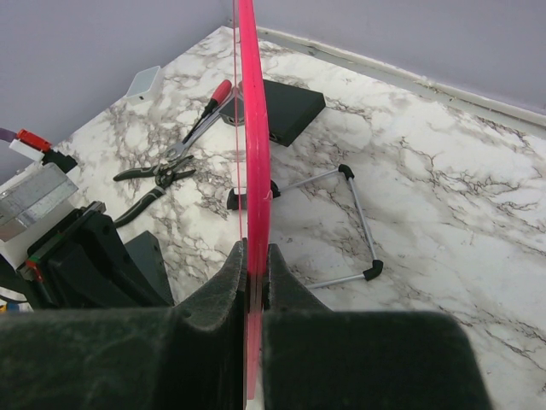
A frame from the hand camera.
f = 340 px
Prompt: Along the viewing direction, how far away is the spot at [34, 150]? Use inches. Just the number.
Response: 8.4

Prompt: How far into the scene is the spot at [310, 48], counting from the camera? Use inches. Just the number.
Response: 26.6

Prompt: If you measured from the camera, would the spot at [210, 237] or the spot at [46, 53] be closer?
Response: spot at [210, 237]

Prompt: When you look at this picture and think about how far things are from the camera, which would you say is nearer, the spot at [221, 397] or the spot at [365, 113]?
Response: spot at [221, 397]

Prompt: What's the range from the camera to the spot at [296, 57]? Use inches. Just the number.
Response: 25.7

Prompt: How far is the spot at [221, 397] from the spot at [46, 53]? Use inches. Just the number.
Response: 35.1

